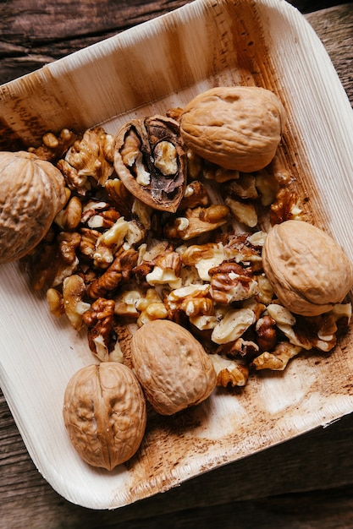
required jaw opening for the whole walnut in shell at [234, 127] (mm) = 32
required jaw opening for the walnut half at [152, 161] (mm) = 29
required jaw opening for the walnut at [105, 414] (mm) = 32
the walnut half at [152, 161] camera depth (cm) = 34
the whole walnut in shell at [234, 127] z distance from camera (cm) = 32
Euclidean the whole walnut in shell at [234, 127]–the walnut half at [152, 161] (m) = 0.04
